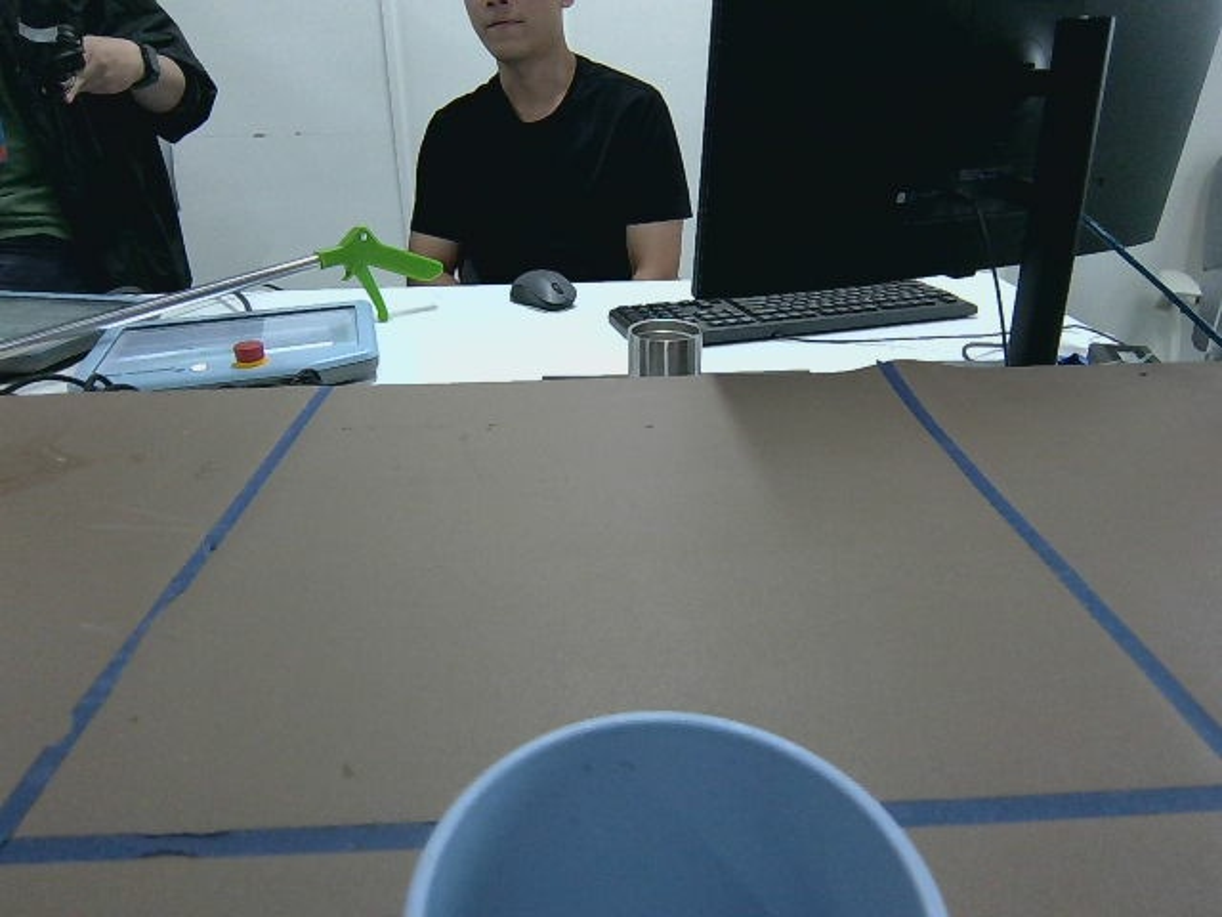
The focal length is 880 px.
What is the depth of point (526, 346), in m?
1.03
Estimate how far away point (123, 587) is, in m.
0.40
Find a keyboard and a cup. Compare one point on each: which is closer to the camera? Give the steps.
Keyboard: pixel (770, 316), depth: about 107.1 cm
Cup: pixel (663, 344), depth: about 66.3 cm
Compare the depths: 66.3 < 107.1
Closer to the camera: cup
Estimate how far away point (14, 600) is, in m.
0.39
